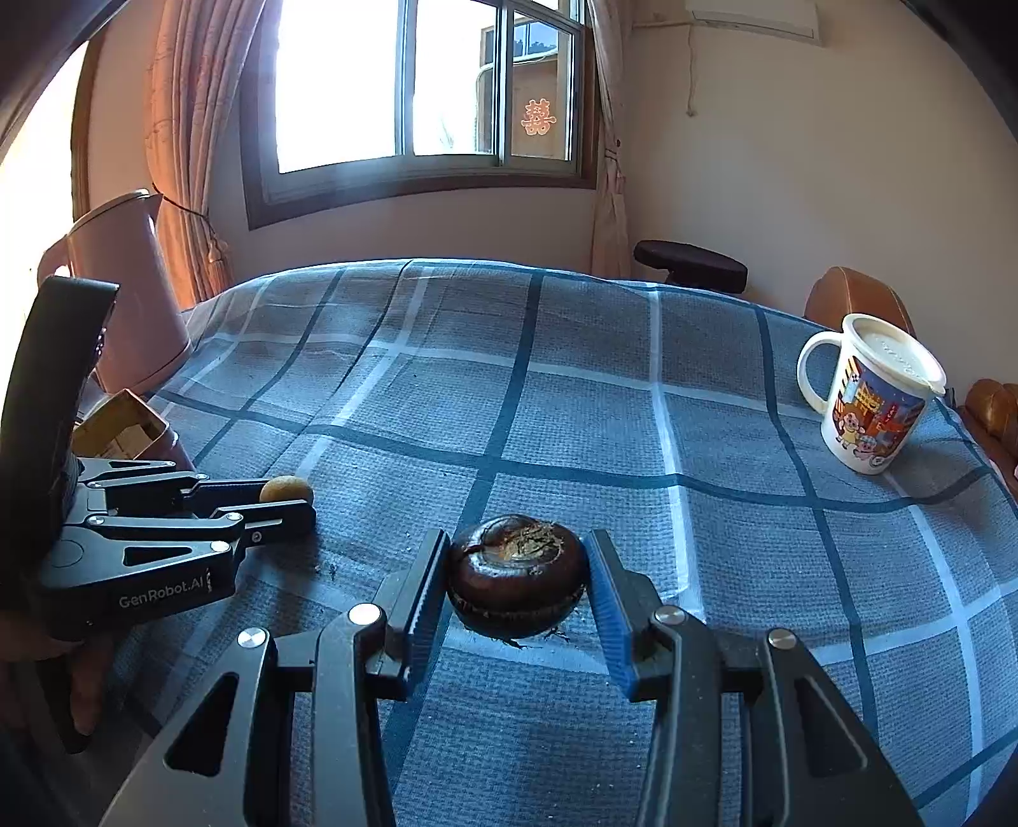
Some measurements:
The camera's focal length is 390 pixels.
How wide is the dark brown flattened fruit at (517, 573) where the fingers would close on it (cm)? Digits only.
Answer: 4.1
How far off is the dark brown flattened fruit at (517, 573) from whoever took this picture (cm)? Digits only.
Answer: 9.9
